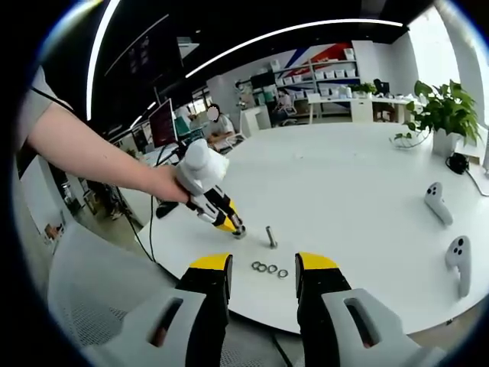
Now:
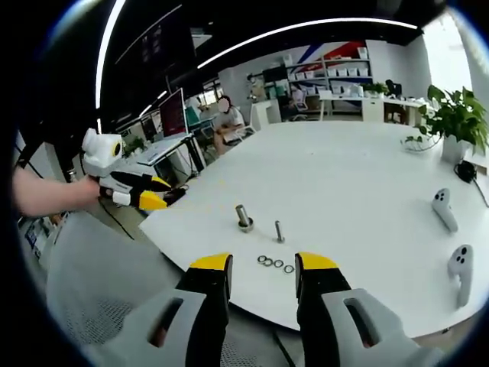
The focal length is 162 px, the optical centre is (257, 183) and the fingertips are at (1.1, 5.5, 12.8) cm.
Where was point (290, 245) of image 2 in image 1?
[282, 250]
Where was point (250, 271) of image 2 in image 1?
[244, 277]
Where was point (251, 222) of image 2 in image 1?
[244, 228]
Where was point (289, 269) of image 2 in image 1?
[283, 273]
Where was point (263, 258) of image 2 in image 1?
[257, 264]
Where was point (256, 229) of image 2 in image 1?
[248, 236]
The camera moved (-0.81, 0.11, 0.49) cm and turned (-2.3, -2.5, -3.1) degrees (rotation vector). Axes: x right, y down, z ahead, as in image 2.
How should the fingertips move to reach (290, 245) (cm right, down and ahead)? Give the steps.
Match in image 1: (282, 250)
Lens distortion: small
Without the rotation = (282, 250) rotated by (2.3, 2.5, 3.1) degrees = (285, 244)
Disparity in x = 285 - 290 = -5 px, too small to triangulate
Estimated depth ~ 30.6 cm
Right of the camera ~ 6.8 cm
Down from the camera ~ 12.6 cm
From the fingertips = (right, down, depth) - fingertips = (6.8, 12.6, 30.6) - (1.1, 5.5, 12.8) = (5.7, 7.1, 17.8) cm
Between the fingers? no
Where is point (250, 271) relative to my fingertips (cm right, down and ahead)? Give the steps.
Match in image 1: (244, 277)
Lens distortion: too large to triangulate
Estimated depth ~ 27.7 cm
Right of the camera ~ -1.3 cm
Down from the camera ~ 16.7 cm
From the fingertips = (right, down, depth) - fingertips = (-1.3, 16.7, 27.7) - (1.1, 5.5, 12.8) = (-2.4, 11.2, 14.9) cm
Between the fingers? no
